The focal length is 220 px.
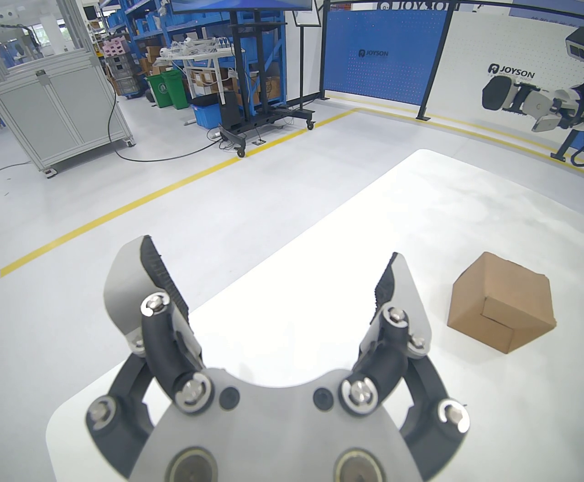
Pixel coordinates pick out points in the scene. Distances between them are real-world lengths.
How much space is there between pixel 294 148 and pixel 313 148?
7.61 inches

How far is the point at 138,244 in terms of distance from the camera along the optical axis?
9.8 cm

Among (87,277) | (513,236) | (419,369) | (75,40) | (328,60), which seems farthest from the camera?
(328,60)

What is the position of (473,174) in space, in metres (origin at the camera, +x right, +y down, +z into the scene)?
(0.529, -0.193, 0.565)

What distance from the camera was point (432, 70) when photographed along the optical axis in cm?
234.1

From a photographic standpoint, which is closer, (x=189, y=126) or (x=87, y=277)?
(x=87, y=277)

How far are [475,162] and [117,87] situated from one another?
606.9 cm

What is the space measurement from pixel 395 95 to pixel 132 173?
3.27 m

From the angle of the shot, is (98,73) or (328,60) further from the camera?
(328,60)

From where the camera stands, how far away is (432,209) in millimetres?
467

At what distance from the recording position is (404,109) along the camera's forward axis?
9.103 feet

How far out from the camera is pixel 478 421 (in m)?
0.21

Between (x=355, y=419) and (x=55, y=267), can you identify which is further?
(x=55, y=267)

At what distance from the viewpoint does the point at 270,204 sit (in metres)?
1.53

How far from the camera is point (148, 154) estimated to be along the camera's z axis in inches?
89.74

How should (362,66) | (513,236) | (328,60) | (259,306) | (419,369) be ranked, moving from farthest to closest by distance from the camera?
1. (328,60)
2. (362,66)
3. (513,236)
4. (259,306)
5. (419,369)

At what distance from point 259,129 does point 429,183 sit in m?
2.42

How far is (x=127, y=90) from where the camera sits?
4145 mm

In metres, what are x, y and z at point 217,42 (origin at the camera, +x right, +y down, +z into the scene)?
(-0.618, -2.025, 2.068)

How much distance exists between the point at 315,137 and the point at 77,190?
7.655ft

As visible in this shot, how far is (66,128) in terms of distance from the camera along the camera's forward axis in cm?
202.1

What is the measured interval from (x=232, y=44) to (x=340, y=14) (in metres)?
1.73

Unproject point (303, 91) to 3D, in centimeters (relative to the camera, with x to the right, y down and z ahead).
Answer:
(36.3, -227.8, 318.2)
